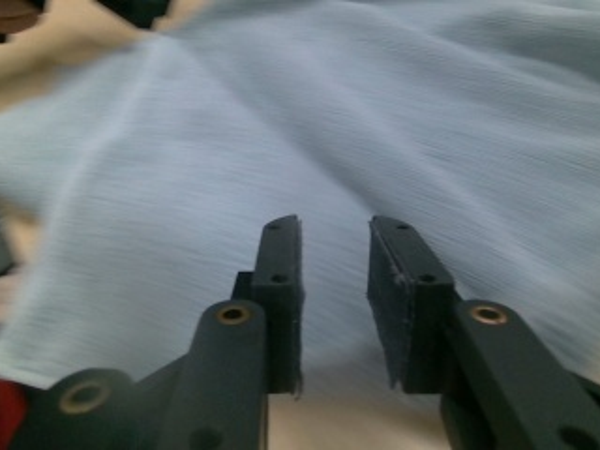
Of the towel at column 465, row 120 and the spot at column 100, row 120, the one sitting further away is the spot at column 100, row 120.
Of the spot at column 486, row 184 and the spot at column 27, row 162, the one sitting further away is the spot at column 27, row 162.
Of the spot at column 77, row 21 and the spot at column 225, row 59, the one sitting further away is the spot at column 77, row 21.
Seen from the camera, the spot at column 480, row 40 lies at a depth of 26.2 cm.
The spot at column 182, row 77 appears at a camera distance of 28.7 cm.
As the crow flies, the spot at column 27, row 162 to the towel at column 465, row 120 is 27.1 cm.
